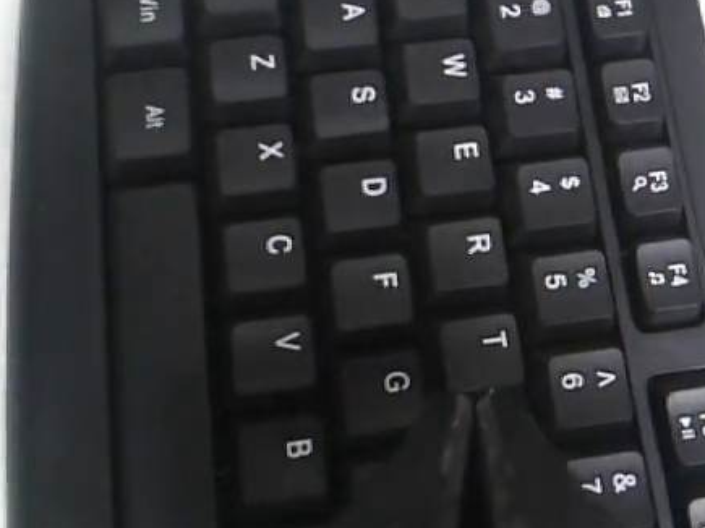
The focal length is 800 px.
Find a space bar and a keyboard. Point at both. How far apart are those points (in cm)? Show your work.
Space bar: at (166, 467), depth ≈ 14.1 cm
Keyboard: at (357, 164), depth ≈ 15.4 cm
Gap in the image plane ≈ 6.3 cm
Depth gap = 15.4 - 14.1 = 1.3 cm
Distance = √(gap in the image plane² + depth gap²) = √(6.3² + 1.3²) = 6.4 cm
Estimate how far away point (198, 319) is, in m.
0.146
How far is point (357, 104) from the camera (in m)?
0.158
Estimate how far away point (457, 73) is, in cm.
16.0
